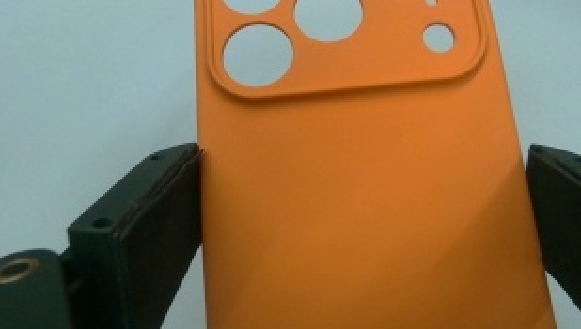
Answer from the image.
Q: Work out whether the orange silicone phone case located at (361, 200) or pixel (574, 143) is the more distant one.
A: pixel (574, 143)
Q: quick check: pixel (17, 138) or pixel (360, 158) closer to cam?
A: pixel (360, 158)
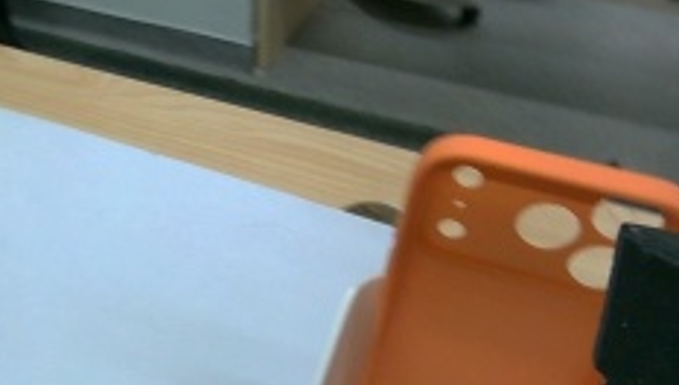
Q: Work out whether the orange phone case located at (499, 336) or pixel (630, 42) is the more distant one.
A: pixel (630, 42)
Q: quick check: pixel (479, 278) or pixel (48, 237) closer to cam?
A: pixel (479, 278)
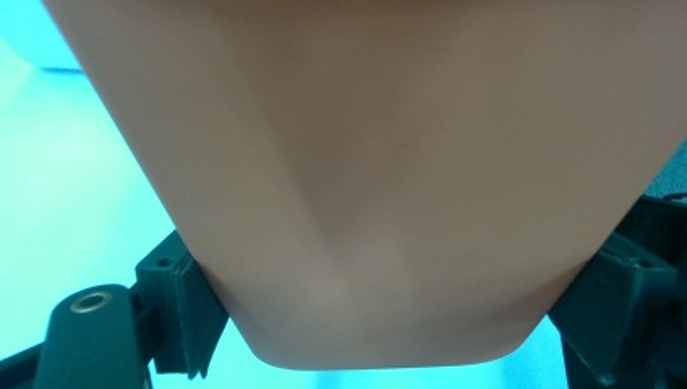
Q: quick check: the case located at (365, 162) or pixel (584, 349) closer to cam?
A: case located at (365, 162)
